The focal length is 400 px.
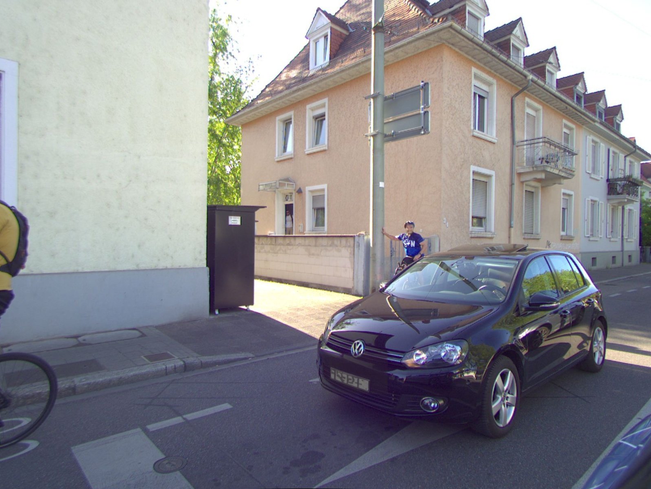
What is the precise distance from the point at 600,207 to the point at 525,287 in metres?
23.4

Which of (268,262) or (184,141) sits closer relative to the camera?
(184,141)

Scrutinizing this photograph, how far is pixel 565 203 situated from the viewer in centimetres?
1932

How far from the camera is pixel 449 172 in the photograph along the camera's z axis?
1250 centimetres

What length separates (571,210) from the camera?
20292mm

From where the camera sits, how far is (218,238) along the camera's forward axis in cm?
734

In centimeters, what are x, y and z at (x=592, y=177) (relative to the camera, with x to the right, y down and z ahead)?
(1397, -339, 2183)

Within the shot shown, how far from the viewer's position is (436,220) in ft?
40.9

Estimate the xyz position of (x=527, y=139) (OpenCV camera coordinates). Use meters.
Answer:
(7.92, -3.96, 16.21)

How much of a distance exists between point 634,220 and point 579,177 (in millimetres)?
11948

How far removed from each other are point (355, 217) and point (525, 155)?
23.6 ft

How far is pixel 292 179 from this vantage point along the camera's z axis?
17.5 metres

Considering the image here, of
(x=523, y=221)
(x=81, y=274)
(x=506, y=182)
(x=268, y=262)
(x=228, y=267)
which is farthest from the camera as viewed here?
(x=523, y=221)

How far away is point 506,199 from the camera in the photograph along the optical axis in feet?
49.6

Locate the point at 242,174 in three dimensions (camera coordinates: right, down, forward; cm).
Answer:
(-435, -350, 2076)

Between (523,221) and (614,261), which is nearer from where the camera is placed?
(523,221)

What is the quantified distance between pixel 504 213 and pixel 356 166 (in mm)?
5626

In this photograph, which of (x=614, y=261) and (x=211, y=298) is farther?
(x=614, y=261)

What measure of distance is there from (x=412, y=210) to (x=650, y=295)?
716 centimetres

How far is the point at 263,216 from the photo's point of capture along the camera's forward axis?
1938 cm

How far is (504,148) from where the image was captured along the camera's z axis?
1485 centimetres

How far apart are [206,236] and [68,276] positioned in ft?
8.00

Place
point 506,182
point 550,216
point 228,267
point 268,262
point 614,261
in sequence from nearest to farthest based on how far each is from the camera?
point 228,267
point 268,262
point 506,182
point 550,216
point 614,261
